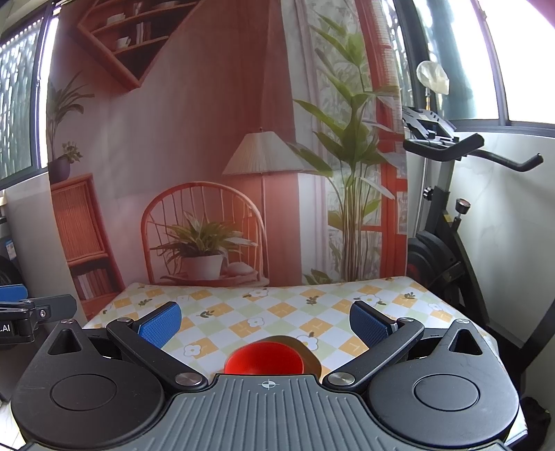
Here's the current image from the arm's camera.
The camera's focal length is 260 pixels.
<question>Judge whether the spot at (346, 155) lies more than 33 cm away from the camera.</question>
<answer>yes</answer>
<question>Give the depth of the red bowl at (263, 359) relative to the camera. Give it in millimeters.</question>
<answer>About 396 mm.</answer>
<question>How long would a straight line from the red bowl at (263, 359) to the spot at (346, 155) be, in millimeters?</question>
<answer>About 646 mm, straight-line.</answer>
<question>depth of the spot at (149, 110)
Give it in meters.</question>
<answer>About 0.657 m.</answer>
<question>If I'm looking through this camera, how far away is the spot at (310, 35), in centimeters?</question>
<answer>Maybe 62.6 cm.</answer>
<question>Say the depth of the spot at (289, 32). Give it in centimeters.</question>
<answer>Around 61.7 cm.</answer>
